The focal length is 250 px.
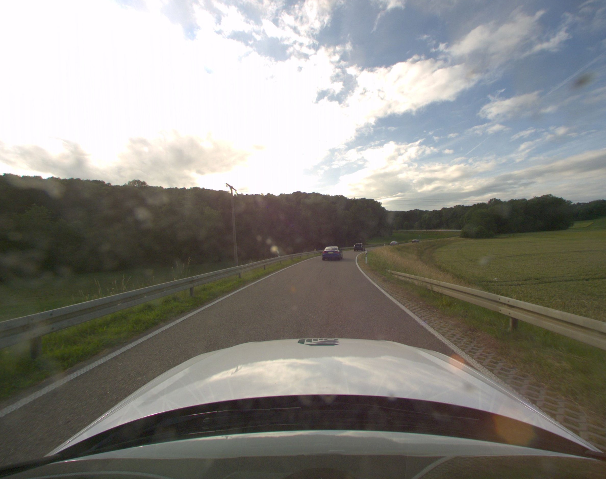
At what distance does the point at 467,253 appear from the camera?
57399mm

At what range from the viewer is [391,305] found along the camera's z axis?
6.10 metres

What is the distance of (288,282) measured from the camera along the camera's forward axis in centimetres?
1033

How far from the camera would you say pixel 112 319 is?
5135 millimetres

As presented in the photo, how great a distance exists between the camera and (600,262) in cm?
3284

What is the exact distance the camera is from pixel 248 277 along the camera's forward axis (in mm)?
11593

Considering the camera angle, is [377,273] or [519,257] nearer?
[377,273]

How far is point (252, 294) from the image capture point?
7.92 meters

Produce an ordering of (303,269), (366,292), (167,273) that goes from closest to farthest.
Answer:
1. (366,292)
2. (303,269)
3. (167,273)

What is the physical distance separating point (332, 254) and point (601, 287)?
25.1 metres

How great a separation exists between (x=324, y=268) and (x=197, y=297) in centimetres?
1006

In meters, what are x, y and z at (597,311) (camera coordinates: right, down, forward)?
(21.35, 5.10, 16.76)

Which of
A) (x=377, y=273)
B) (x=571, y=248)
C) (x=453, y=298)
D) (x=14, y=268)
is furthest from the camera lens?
(x=14, y=268)

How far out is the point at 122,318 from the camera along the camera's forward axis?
5.26 meters

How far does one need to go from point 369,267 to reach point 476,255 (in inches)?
1979

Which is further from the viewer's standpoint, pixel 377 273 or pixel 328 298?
pixel 377 273

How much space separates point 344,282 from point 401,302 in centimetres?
380

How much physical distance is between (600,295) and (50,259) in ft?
380

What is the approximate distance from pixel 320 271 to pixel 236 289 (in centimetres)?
643

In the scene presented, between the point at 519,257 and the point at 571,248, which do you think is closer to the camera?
the point at 519,257

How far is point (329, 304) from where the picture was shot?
636 cm

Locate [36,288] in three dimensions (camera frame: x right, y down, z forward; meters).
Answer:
(-54.51, 9.98, 53.31)

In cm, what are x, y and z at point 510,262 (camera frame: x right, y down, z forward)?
(3529, 385, 4016)
